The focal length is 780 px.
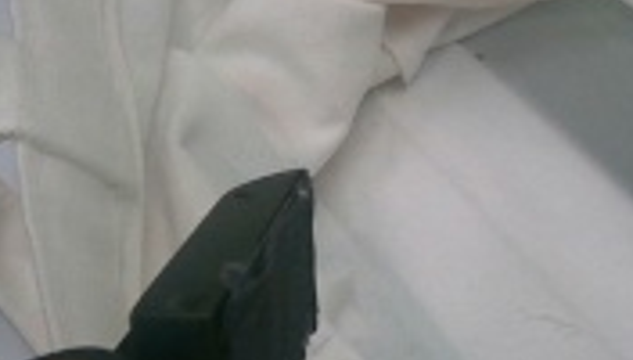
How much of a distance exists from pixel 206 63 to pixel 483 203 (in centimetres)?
8.6

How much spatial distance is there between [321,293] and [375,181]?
0.046m

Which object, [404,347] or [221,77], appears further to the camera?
[221,77]

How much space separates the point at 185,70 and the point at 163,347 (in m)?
0.154

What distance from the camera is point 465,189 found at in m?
0.223

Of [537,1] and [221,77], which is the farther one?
[537,1]

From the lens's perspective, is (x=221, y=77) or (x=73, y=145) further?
(x=221, y=77)

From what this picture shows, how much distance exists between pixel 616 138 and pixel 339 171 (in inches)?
3.27

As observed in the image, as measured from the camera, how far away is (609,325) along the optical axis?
0.612 feet

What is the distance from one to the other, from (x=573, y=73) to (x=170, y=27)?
4.75 inches

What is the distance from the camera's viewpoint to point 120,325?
154 millimetres

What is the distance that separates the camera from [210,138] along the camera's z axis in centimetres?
19.9

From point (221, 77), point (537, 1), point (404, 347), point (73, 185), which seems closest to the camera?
point (73, 185)

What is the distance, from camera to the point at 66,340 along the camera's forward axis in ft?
0.458

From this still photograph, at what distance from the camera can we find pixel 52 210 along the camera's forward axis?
0.491 ft

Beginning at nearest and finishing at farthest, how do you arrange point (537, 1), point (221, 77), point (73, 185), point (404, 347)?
1. point (73, 185)
2. point (404, 347)
3. point (221, 77)
4. point (537, 1)

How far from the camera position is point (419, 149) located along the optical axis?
235 millimetres

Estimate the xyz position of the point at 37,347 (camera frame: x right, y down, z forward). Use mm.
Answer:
(-72, 44, 223)

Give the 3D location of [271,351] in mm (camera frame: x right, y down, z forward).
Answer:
(-4, 18, 83)

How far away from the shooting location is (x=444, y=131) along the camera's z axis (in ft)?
0.776

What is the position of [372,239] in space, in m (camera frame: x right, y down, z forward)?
(0.016, 0.017, 0.221)

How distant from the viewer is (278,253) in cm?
8.7

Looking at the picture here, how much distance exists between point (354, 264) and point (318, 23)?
2.66 inches
